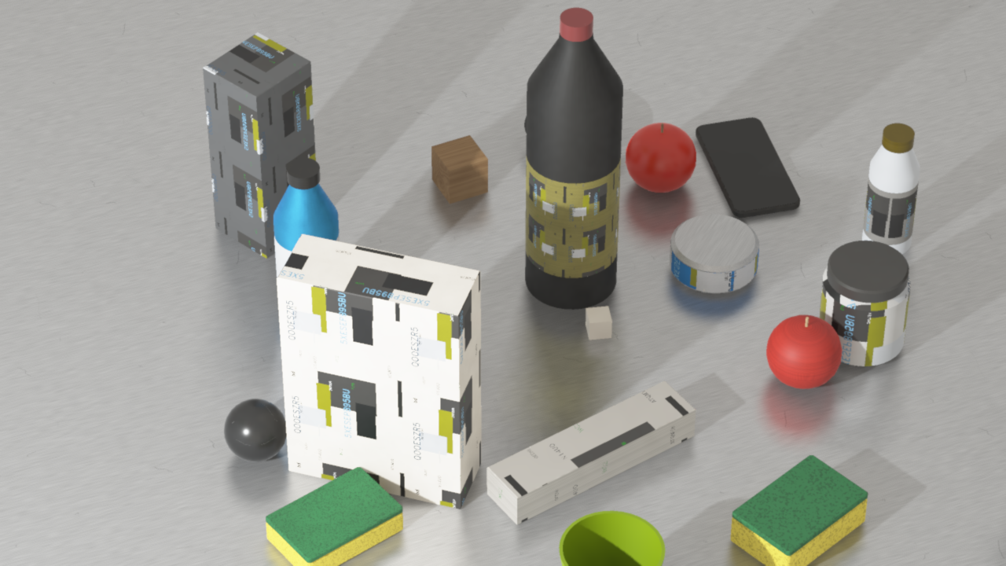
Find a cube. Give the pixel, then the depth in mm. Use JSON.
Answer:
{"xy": [460, 169], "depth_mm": 2954}

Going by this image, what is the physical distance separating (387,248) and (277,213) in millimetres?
204

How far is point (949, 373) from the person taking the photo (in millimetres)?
2795

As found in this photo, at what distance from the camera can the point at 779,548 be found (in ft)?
8.467

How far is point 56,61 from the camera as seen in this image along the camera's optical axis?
123.96 inches

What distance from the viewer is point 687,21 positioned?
3.203 meters

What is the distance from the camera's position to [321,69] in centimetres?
313.9

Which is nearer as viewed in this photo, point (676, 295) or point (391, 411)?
point (391, 411)

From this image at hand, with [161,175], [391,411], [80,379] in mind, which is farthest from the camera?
[161,175]

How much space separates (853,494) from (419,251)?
533mm

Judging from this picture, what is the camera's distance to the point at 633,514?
2.541m

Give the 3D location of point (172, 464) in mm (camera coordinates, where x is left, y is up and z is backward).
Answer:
(297, -163, -2703)

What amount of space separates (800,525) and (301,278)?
48.0 centimetres

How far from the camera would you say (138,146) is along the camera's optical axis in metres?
3.043

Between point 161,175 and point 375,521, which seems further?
point 161,175

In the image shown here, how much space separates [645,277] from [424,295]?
0.420 m

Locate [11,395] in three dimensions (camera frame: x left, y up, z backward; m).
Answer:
(0.452, -0.103, -2.770)

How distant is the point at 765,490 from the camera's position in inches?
103.50

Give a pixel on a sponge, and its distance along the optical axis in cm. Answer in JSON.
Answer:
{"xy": [798, 515], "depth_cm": 260.7}
